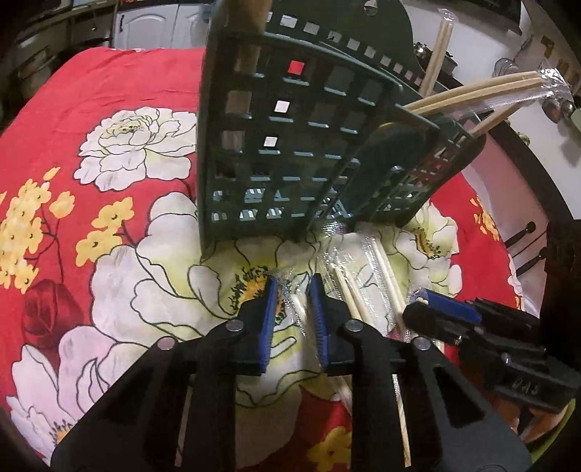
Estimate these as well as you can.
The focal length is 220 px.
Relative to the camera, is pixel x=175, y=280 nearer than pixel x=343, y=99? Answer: No.
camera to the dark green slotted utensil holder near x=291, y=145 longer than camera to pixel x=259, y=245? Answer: No.
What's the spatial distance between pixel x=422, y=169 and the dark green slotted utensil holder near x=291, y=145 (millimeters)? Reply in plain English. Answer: Just about 92 millimetres.
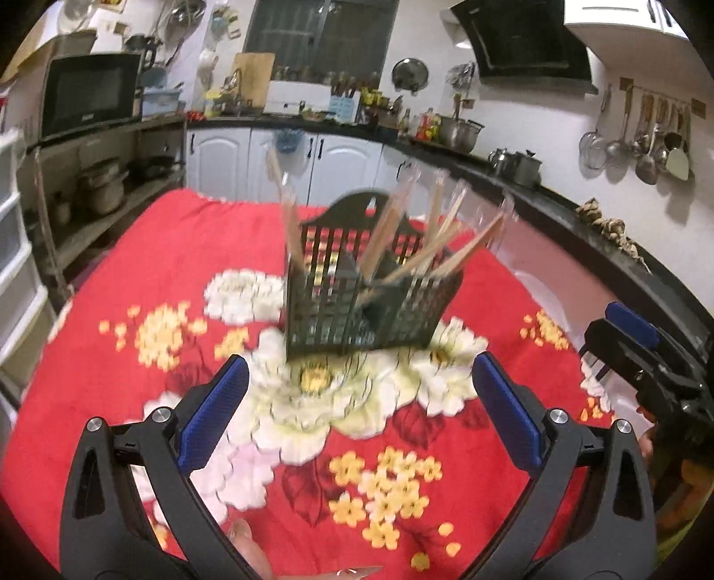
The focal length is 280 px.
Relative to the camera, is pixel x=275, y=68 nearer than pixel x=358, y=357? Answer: No.
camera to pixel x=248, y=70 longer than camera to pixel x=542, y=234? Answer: Yes.
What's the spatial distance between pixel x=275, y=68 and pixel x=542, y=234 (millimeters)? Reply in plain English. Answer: Just about 2197 millimetres.
